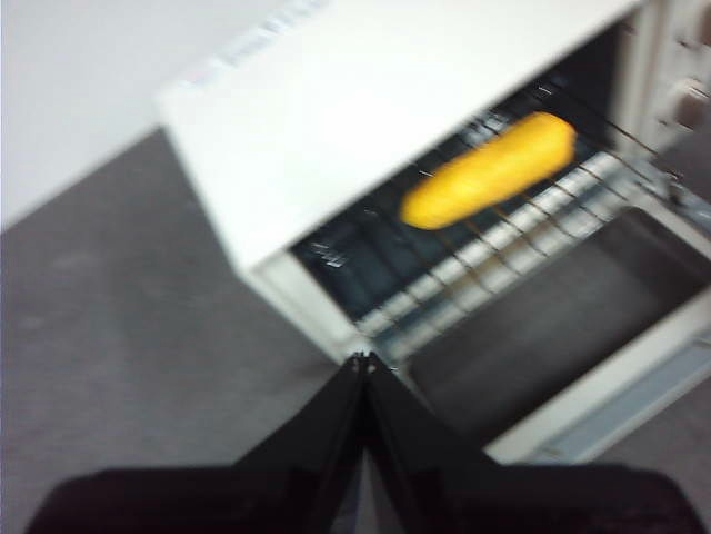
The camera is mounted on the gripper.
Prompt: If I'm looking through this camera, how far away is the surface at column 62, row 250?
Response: 67.6 cm.

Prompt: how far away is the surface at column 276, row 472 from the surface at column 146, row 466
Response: 48.9 cm.

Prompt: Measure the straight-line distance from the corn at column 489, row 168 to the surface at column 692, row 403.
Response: 22.2 cm.

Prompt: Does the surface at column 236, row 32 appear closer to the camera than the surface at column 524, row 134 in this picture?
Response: Nope.

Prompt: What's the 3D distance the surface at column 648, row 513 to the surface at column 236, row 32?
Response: 76.7 cm.

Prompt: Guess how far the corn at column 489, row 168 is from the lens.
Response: 32.5 cm.

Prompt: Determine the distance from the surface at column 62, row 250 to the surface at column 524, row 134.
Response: 61.6 cm.

